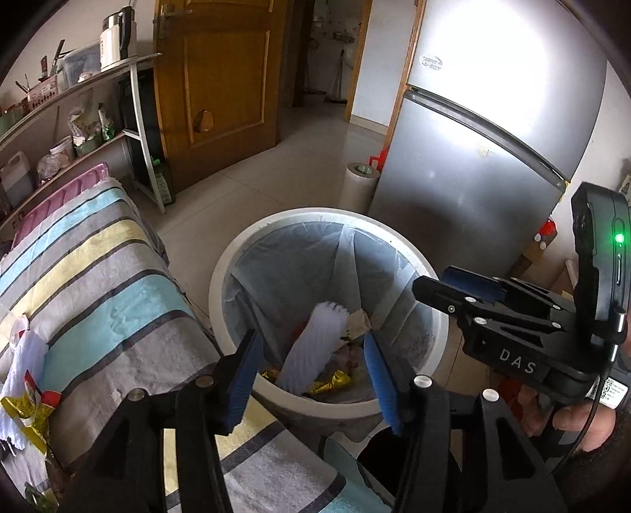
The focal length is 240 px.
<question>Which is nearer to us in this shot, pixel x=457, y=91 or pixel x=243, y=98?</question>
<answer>Pixel x=457, y=91</answer>
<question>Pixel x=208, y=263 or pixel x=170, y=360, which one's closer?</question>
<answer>Pixel x=170, y=360</answer>
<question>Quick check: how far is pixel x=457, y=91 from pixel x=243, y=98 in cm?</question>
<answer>109.9cm</answer>
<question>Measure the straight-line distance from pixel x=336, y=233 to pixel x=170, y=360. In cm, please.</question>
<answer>25.0cm</answer>
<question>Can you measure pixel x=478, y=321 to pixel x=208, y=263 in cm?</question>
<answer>85.1cm</answer>
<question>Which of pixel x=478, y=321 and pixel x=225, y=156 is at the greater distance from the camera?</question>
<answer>Pixel x=225, y=156</answer>
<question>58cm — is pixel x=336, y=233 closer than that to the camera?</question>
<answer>Yep</answer>
